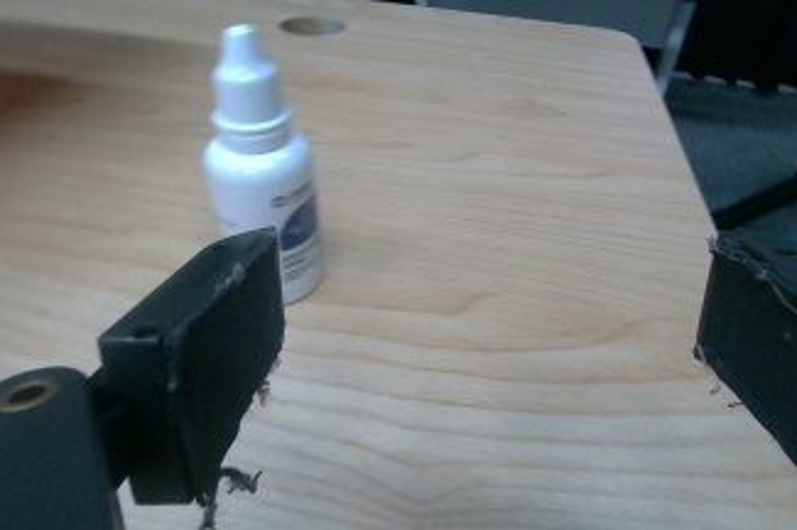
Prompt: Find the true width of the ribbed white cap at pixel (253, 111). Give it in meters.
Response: About 0.016 m across.

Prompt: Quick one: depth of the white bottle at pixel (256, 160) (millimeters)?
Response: About 147 mm from the camera.

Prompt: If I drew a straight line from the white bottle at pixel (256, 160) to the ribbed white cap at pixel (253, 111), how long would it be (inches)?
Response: It comes to 0.5 in.

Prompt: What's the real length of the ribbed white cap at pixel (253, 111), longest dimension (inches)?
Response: 1.1 in.

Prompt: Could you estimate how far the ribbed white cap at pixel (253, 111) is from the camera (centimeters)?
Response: About 14.2 cm.

